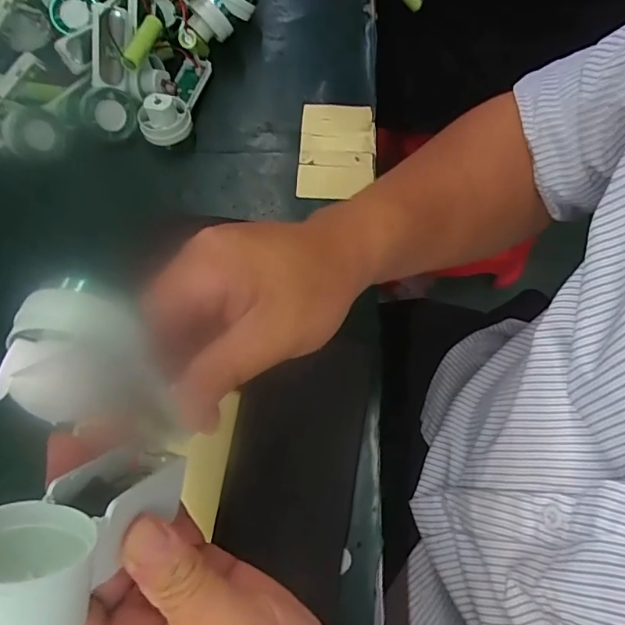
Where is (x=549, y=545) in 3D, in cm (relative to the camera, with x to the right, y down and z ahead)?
(12.4, 12.2, 26.5)

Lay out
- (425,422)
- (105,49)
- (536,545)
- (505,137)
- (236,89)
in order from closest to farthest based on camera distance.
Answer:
(536,545)
(505,137)
(105,49)
(236,89)
(425,422)

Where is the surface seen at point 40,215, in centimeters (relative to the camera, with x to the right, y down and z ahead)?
(-21.6, -7.7, 40.1)

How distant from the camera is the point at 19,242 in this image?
406 millimetres

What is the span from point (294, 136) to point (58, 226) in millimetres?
202

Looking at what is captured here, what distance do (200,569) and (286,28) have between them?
0.446m

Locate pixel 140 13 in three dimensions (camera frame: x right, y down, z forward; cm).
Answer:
(-13.1, -22.7, 38.3)

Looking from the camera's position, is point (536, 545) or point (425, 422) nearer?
point (536, 545)

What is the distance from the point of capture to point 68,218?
1.320ft

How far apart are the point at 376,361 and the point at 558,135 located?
0.178 m

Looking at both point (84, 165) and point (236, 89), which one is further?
point (236, 89)

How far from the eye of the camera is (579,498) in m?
0.259

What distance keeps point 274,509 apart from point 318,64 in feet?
1.221

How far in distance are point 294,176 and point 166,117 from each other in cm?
10.7

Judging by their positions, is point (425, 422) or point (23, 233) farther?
point (425, 422)

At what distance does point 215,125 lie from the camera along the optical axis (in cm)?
41.3

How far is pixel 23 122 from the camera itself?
0.379 metres

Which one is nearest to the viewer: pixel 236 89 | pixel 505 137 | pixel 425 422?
pixel 505 137

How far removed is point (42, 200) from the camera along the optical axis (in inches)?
15.62

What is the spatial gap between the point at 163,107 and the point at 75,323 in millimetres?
285

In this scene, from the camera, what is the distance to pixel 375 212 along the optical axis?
27.0 centimetres

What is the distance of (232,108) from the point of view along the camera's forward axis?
0.420 m

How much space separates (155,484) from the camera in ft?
0.647
